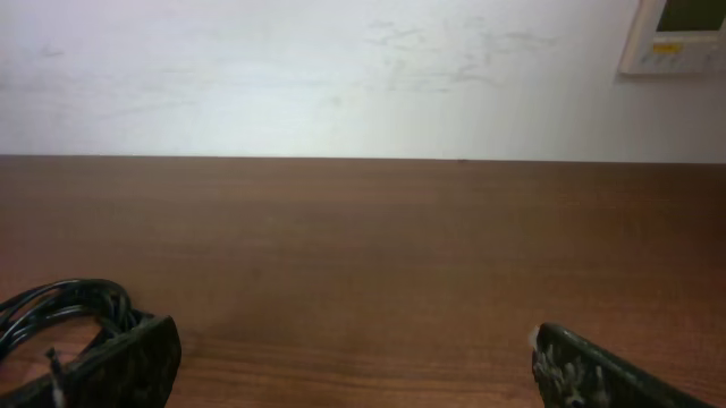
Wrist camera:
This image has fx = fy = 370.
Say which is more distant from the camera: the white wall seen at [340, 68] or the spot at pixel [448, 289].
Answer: The white wall seen at [340, 68] is the more distant one.
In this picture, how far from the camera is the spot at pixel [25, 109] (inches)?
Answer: Maybe 24.7 inches.
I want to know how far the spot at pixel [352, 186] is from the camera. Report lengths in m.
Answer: It's 0.542 meters away.
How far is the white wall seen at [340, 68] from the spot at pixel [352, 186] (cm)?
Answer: I get 18.3 centimeters.
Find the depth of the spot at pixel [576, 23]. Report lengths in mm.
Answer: Roughly 508 millimeters.
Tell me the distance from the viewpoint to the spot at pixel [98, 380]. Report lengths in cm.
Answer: Maybe 6.6 centimeters.
